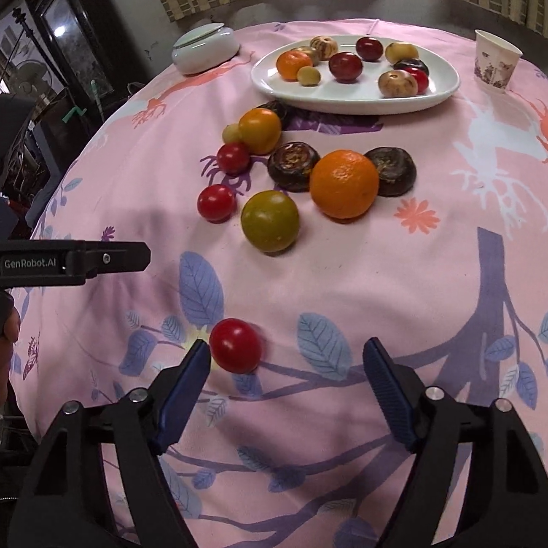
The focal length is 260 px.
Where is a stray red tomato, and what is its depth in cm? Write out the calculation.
Pixel: (235, 346)
Opposite edges: (209, 336), (262, 357)
Size in pixels = sqrt((262 - 209)^2 + (357 - 336)^2) = 57 px
Physical size ≈ 3.2 cm
Depth = focal length * physical size / size in pixels = 260 * 3.2 / 57 = 14.6 cm
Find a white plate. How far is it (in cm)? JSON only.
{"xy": [354, 103], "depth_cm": 18.2}
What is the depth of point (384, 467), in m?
0.109
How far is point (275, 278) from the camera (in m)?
0.172
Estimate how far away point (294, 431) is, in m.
0.130
